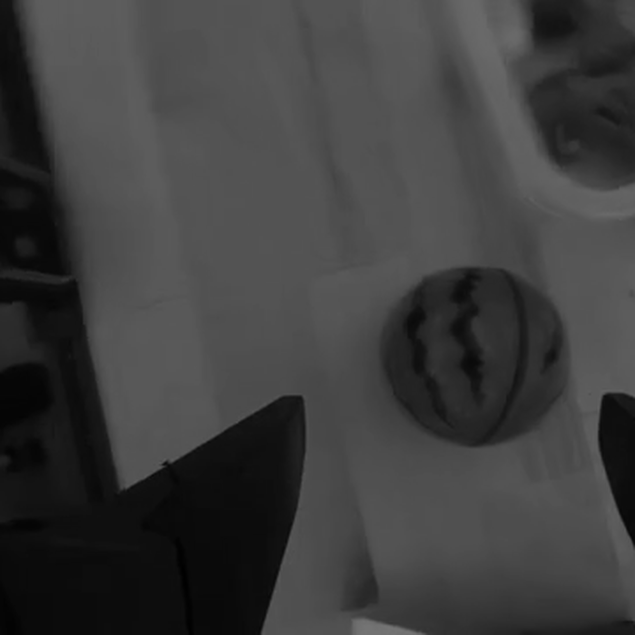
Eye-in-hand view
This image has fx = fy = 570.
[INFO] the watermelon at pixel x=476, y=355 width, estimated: 5.7 cm
